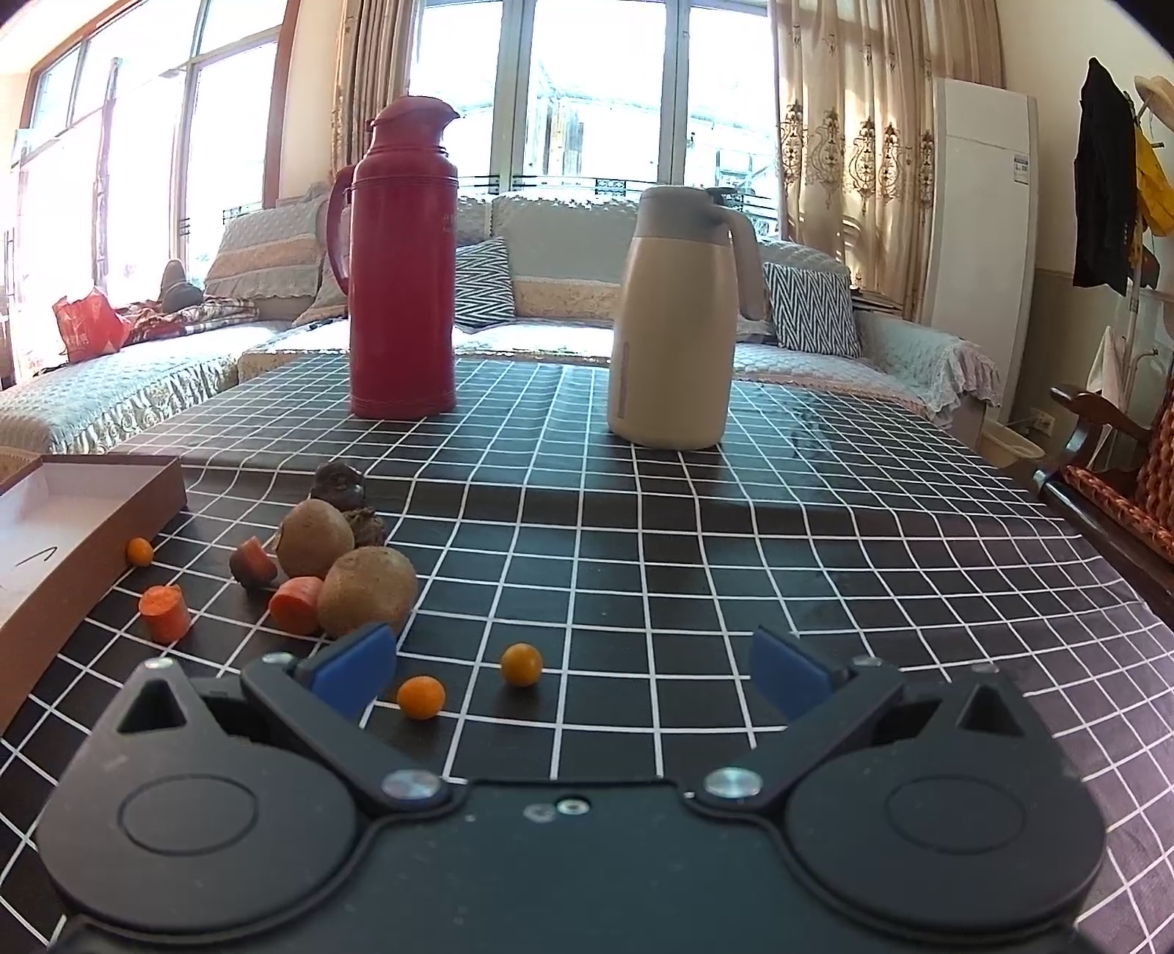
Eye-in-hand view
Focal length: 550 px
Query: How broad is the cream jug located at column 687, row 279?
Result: About 4.8 inches
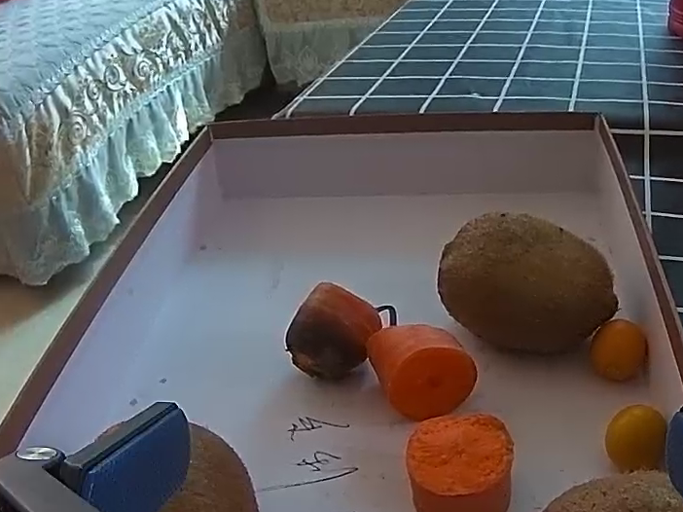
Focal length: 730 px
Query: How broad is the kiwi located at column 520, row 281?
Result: About 2.5 inches
